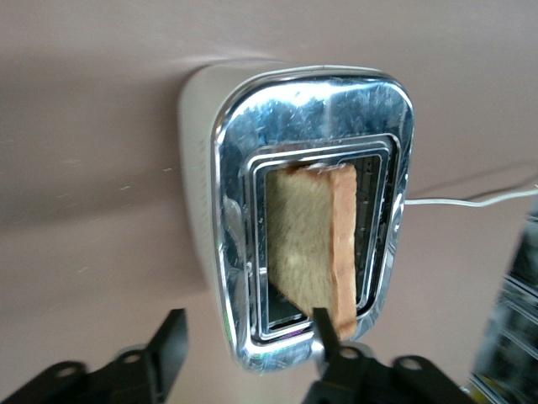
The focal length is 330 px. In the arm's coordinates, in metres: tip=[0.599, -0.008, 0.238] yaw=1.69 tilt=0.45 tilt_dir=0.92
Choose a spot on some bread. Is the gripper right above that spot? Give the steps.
Bread: at (311, 199)
Spot straight below the gripper: (223, 259)
Gap right in the image ≈ 0.051 m
Gap up in the image ≈ 0.045 m
Image right, in the arm's axes = (cos(yaw), sin(yaw)) = (cos(1.69), sin(1.69)) = (-0.119, 0.993)
Image up, in the arm's axes = (-sin(yaw), cos(yaw)) = (-0.993, -0.119)
Move = gap right × image right + gap up × image up = 0.051 × (-0.119, 0.993) + 0.045 × (-0.993, -0.119) = (-0.051, 0.045) m
Target = tip + move = (0.599, -0.008) + (-0.051, 0.045) = (0.548, 0.037) m
Distance to move = √((-0.051)² + 0.045²) = 0.068 m
Lined up (within 0.02 m)? 0.068 ≥ 0.02, so no
